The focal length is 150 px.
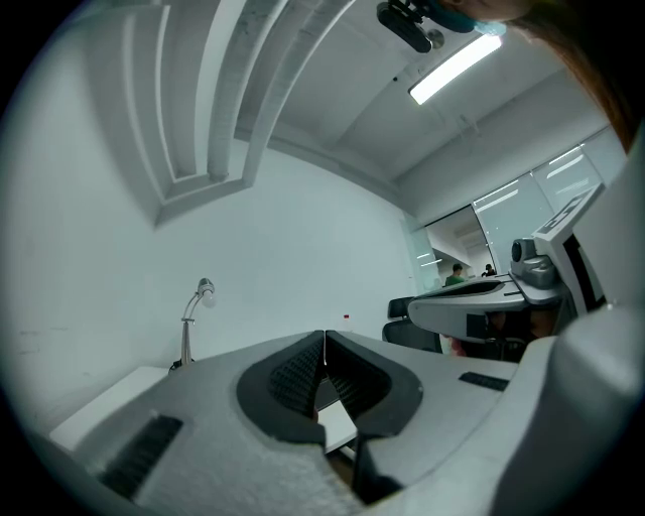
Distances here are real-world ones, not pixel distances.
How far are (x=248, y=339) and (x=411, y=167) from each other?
12.192 ft

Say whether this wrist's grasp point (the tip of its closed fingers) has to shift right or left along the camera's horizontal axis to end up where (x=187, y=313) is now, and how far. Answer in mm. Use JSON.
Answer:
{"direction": "left", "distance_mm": 669}

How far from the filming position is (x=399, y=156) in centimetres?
240.1

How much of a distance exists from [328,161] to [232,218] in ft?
5.120

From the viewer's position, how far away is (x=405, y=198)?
273.9cm

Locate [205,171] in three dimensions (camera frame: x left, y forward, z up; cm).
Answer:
(81.9, 81.8, 59.4)

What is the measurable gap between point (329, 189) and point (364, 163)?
1525mm

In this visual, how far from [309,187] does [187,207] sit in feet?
3.112

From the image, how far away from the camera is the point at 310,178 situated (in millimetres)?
1328

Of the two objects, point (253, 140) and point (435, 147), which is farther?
point (435, 147)

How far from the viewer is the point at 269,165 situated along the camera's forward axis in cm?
112.6

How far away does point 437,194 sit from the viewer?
7.420 ft

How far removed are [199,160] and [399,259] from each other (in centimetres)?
207.7

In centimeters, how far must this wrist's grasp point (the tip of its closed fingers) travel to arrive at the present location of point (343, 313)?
99.6

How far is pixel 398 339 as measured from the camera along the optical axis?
3.781 ft

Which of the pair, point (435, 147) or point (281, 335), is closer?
point (281, 335)

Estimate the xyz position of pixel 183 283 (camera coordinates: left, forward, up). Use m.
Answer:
(0.699, 0.602, -0.135)

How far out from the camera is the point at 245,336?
2.236ft

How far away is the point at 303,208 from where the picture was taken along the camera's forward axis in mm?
1164

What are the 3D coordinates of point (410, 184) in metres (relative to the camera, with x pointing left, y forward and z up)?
(-1.767, 2.657, 1.459)

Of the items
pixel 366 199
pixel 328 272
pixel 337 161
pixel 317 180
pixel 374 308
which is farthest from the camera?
pixel 337 161

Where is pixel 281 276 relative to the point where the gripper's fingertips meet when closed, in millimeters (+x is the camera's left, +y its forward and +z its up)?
(257, 783, -65)

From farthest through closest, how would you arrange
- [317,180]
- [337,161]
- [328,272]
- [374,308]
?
1. [337,161]
2. [317,180]
3. [374,308]
4. [328,272]

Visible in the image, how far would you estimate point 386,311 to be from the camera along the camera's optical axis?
1.275 meters

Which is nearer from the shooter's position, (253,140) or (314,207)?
(253,140)

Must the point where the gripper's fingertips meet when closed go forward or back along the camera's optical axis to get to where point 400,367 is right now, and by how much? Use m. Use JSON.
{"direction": "back", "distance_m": 0.057}

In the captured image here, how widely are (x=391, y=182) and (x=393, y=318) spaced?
261.9 cm
